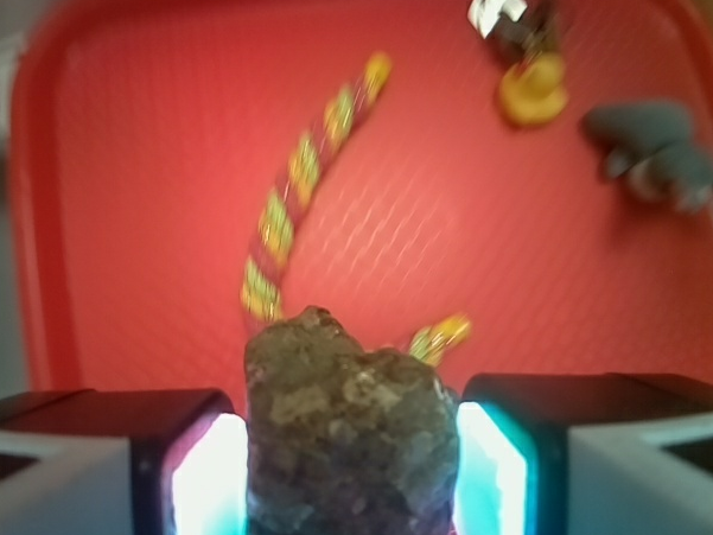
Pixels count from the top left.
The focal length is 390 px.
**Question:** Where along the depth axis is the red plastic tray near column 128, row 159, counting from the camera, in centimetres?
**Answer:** About 19.2 cm.

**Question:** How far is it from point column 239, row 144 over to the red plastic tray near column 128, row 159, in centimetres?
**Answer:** About 5.8 cm.

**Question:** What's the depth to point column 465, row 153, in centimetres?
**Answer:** About 20.9 cm.

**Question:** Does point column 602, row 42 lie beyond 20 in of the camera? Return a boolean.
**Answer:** False

